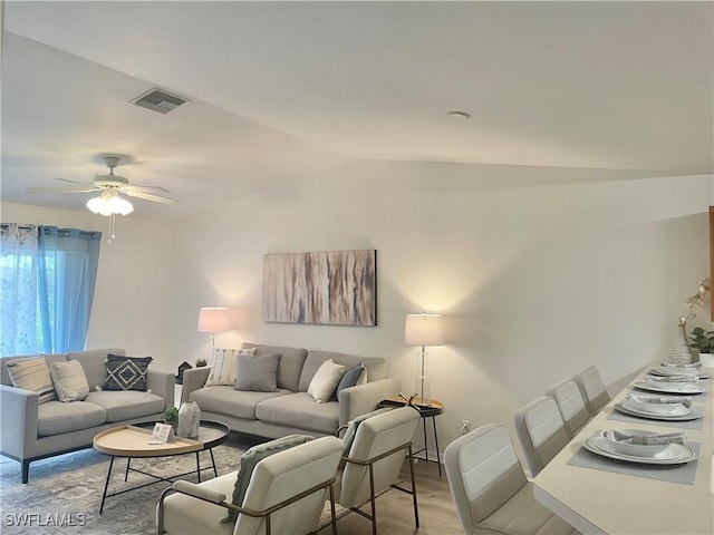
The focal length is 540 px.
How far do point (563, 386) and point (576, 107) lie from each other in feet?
4.35

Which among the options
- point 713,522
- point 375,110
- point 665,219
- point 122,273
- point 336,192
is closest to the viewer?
point 713,522

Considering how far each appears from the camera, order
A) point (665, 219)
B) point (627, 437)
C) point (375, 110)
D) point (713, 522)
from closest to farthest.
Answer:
point (713, 522)
point (627, 437)
point (375, 110)
point (665, 219)

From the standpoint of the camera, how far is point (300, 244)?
19.4ft

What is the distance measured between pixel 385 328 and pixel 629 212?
2.36 metres

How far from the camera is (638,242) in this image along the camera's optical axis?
396cm

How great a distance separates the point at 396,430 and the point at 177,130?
110 inches

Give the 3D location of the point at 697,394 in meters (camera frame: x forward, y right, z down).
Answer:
(2.51, 1.58, 0.59)

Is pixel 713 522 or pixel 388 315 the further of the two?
pixel 388 315

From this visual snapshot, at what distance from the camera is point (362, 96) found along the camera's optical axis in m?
2.88

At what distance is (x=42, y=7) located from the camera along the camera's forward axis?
7.57 feet

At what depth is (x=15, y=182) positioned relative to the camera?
515 cm

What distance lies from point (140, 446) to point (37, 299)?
303 centimetres

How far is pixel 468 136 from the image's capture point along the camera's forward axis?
3453 mm

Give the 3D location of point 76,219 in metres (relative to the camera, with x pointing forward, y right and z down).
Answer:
(6.29, -3.26, -0.56)

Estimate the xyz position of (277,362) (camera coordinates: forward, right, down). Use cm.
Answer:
(559, -82, 98)

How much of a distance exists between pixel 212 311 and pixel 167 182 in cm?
152

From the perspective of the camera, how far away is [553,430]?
2.34 metres

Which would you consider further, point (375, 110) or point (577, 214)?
point (577, 214)

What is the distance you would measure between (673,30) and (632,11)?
6.5 inches

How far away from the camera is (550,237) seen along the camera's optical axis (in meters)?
4.34

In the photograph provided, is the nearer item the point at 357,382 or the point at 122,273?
the point at 357,382

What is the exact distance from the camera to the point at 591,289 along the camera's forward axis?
163 inches
